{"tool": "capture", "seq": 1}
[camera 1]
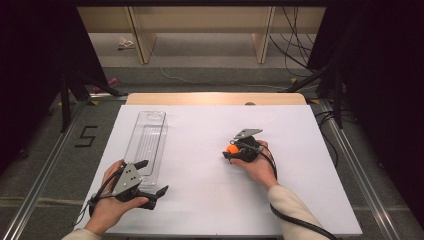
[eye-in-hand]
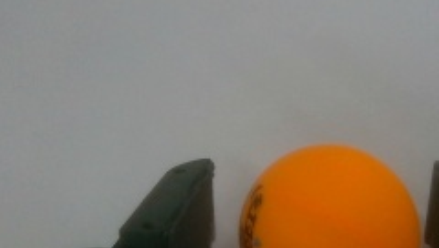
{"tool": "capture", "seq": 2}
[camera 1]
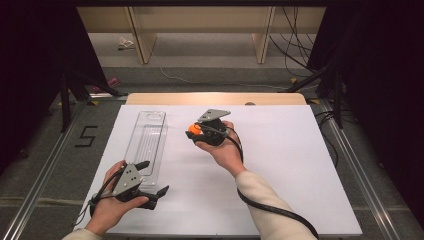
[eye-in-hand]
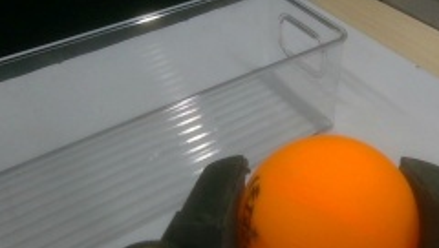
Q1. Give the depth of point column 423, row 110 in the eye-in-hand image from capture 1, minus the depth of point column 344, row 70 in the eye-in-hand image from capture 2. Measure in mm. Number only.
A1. -207

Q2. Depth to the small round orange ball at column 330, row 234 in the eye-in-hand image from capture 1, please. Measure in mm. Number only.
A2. 72

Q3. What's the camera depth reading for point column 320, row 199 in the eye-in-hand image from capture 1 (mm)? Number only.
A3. 74

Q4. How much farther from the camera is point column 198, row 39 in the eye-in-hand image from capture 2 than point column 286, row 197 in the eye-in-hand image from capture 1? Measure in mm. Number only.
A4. 228

